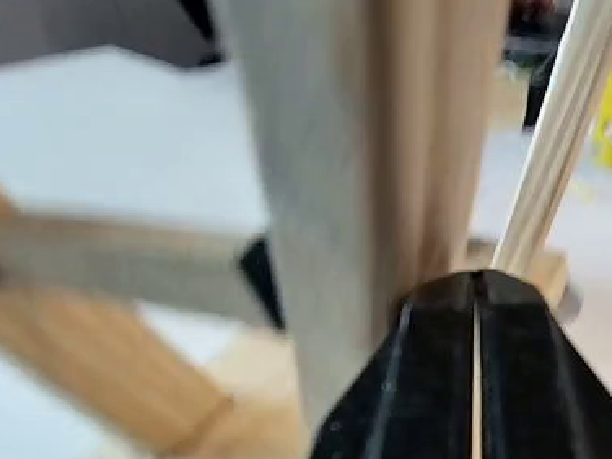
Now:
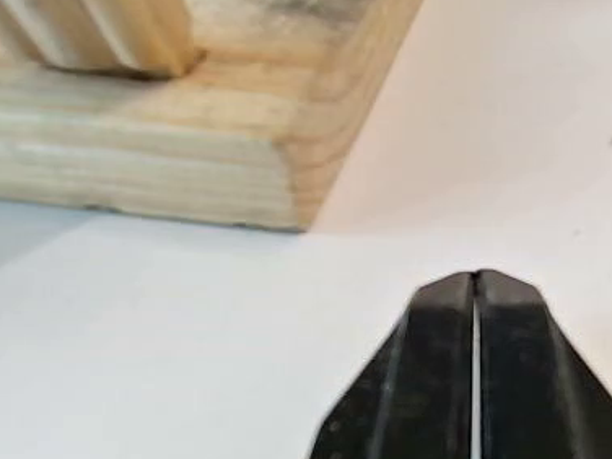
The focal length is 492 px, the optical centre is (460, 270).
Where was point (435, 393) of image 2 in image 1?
on the gripper
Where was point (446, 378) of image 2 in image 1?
on the gripper
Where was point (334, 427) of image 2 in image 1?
on the gripper
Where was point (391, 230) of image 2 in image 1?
out of view
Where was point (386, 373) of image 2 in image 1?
on the gripper
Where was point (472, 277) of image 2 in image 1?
on the gripper
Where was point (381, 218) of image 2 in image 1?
out of view
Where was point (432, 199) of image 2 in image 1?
out of view
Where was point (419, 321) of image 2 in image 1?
on the gripper
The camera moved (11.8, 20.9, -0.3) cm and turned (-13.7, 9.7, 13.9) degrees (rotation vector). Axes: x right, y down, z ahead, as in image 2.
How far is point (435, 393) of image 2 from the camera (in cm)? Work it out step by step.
Same point in image 1: it moves with the camera, so can't triangulate
Depth ~ 6.4 cm
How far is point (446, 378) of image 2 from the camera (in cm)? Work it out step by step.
Same point in image 1: it moves with the camera, so can't triangulate
Depth ~ 6.5 cm
